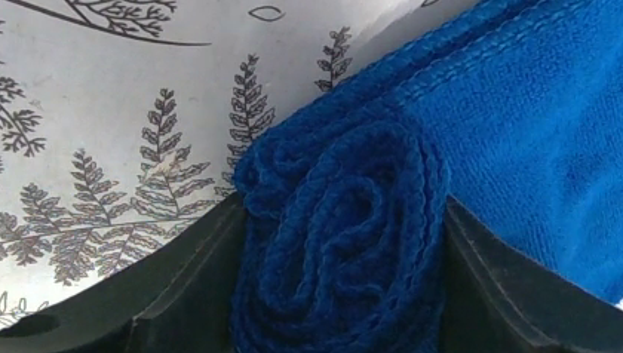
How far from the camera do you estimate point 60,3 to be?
0.107m

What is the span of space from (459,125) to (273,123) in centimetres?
4.1

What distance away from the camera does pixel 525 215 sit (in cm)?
16.4

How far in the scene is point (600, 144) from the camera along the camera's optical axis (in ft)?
0.538

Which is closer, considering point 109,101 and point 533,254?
point 109,101

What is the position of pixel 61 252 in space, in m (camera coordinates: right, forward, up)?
(-0.054, 0.143, -0.016)

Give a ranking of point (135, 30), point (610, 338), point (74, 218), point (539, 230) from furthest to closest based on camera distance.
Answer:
point (539, 230), point (74, 218), point (135, 30), point (610, 338)

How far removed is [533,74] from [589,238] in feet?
0.235

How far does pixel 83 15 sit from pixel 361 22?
2.10 inches

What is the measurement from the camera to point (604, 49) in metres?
0.142

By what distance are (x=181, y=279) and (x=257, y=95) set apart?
1.97 inches

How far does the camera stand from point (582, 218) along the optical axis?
17.9 cm

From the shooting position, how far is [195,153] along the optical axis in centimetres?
13.8

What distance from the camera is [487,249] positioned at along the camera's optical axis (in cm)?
10.5

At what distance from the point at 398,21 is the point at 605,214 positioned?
0.313 ft

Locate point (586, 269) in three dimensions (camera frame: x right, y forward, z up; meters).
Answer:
(0.086, 0.197, -0.029)

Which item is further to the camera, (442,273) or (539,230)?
(539,230)

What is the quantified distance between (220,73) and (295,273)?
0.140 ft

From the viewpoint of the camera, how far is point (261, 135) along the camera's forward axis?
13.8 cm

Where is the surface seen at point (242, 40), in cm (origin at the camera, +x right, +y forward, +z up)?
(-1.3, 12.3, 2.7)

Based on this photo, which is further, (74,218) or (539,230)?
(539,230)

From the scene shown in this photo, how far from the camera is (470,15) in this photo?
132 millimetres

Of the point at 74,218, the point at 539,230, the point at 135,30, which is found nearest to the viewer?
the point at 135,30
